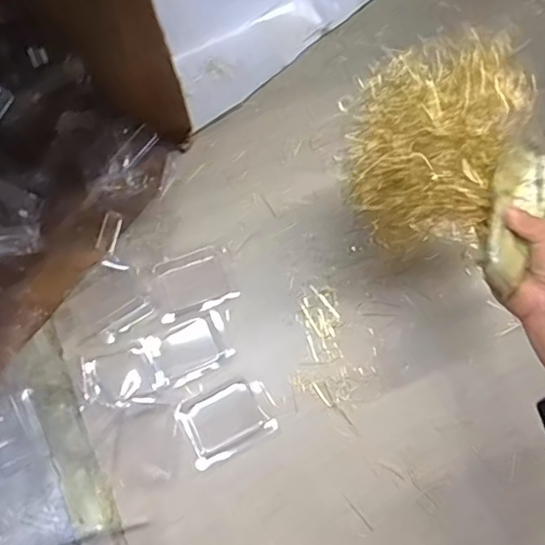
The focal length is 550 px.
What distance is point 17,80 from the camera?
0.578 m

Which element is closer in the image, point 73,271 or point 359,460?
point 359,460

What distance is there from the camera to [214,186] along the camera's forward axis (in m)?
0.654

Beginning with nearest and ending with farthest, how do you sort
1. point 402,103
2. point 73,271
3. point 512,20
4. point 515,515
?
1. point 402,103
2. point 515,515
3. point 73,271
4. point 512,20

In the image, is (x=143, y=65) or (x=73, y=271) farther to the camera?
(x=73, y=271)

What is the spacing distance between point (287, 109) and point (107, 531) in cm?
52.0

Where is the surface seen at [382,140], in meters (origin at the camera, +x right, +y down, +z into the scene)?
(0.086, -0.103, 0.433)

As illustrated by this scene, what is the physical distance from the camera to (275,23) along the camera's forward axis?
2.367ft

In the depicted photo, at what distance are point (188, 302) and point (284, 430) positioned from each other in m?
0.172

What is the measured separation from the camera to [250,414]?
1.900 ft

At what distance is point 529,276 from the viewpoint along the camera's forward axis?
0.467 m

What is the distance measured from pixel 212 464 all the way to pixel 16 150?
394 mm

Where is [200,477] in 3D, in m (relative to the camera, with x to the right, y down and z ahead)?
(-0.074, 0.209, 0.562)

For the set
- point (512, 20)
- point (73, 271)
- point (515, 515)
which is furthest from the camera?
point (512, 20)

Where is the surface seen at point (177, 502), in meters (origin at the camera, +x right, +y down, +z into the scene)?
(-0.096, 0.232, 0.558)

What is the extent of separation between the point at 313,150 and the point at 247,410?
1.033 ft

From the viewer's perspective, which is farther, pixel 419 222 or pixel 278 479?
pixel 278 479

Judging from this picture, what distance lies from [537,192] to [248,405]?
34.6cm

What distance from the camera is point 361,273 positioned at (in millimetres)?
624

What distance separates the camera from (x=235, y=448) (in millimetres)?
571

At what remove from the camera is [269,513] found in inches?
21.94

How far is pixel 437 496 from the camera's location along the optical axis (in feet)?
1.823

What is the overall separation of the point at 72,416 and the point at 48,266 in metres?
0.169
